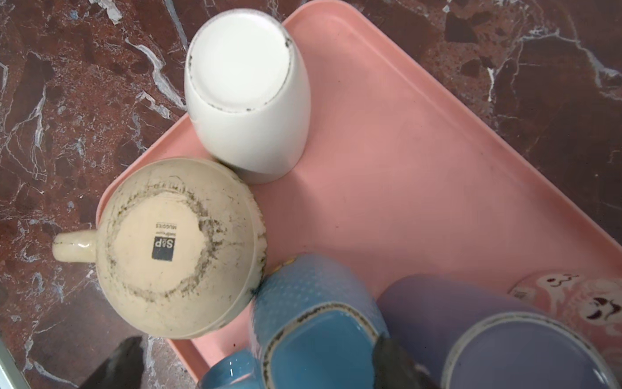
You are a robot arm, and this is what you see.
Does the pink tray at (391, 142) appear closer to the camera than the upside-down blue mug at (319, 354) in this picture? (Y/N) -> N
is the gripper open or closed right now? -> open
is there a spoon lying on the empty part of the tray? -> no, there isn't
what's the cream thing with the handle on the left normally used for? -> drinking hot drinks
